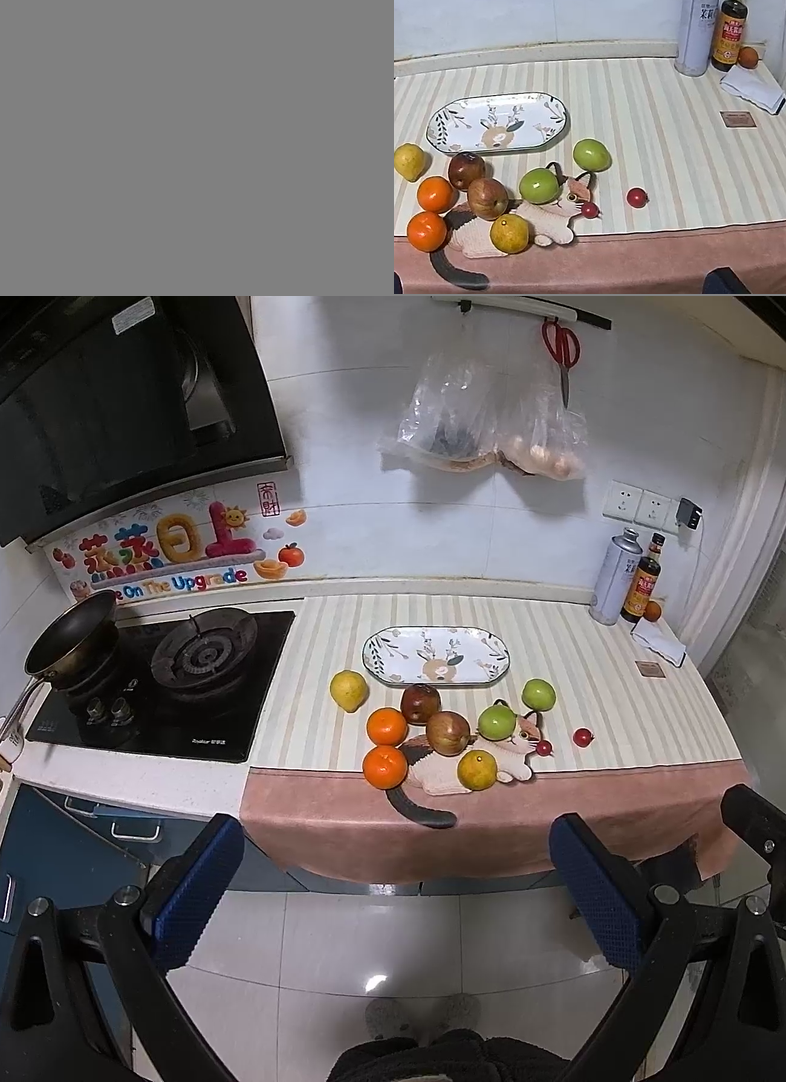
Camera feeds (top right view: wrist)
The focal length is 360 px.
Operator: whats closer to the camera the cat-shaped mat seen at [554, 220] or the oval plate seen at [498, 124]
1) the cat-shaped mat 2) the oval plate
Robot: 1) the cat-shaped mat
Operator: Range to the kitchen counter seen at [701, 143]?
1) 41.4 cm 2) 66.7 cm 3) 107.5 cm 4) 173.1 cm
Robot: 2) 66.7 cm
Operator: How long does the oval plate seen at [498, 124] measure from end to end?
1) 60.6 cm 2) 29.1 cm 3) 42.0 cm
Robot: 2) 29.1 cm
